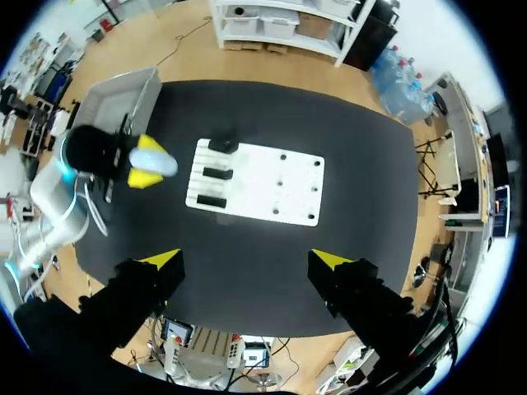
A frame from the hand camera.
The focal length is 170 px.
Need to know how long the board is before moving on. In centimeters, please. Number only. 29.5
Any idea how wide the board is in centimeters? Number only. 15.9
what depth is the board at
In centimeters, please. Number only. 37.1
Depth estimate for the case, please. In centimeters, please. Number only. 16.8
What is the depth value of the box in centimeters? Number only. 40.2
